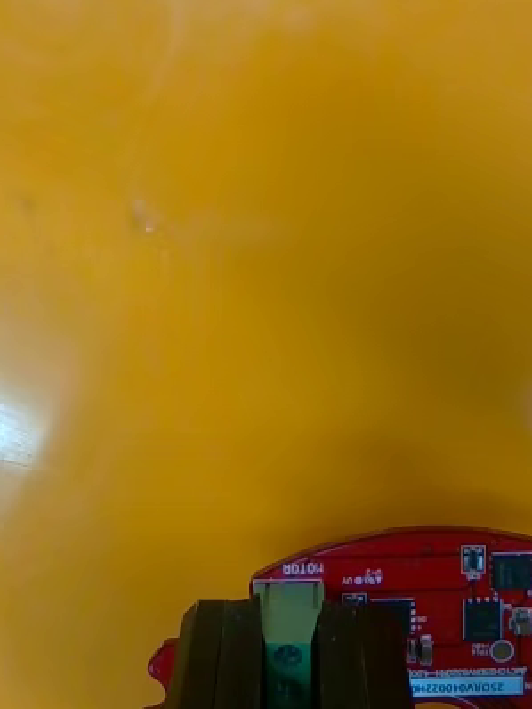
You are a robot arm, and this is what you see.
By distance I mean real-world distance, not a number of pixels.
(1) Give an estimate of the distance between pixel (447, 223) and pixel (132, 562).
Solution: About 86 mm, straight-line.
(2) Would pixel (516, 205) be more than 140 mm from the camera in this shot?
Solution: No
(3) Where along the depth axis is pixel (296, 579), counting from the camera?
Solution: Roughly 120 mm.
(4) Please report the distance between the lens and pixel (118, 196).
Solution: Maybe 108 mm.
(5) farther from camera: pixel (132, 562) or pixel (239, 355)?
Solution: Pixel (132, 562) is the more distant one.
(6) dist pixel (516, 205) to pixel (239, 355)?
Solution: About 51 mm, straight-line.
(7) What depth would a depth sensor at the camera report for pixel (429, 474)?
Solution: Pixel (429, 474) sits about 125 mm away.
(8) Is distance camera to pixel (447, 223) smaller than 47 mm?
Solution: No
